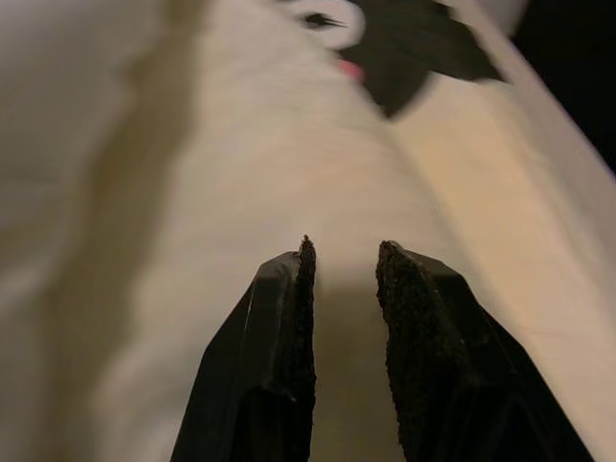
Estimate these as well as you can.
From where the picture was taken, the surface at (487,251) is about 15 centimetres away.
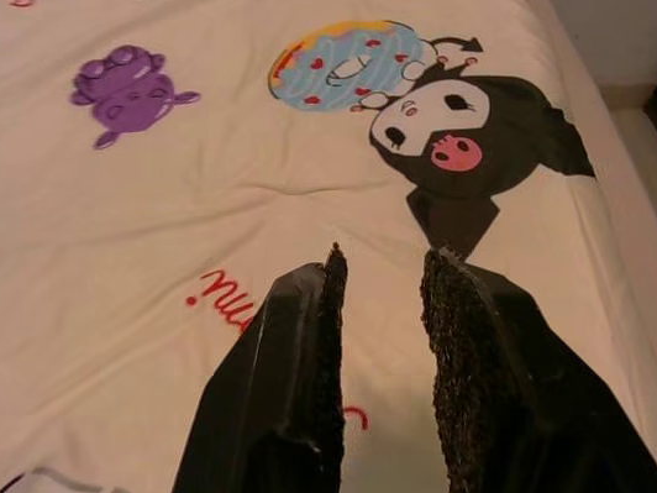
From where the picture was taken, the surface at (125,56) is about 45 centimetres away.
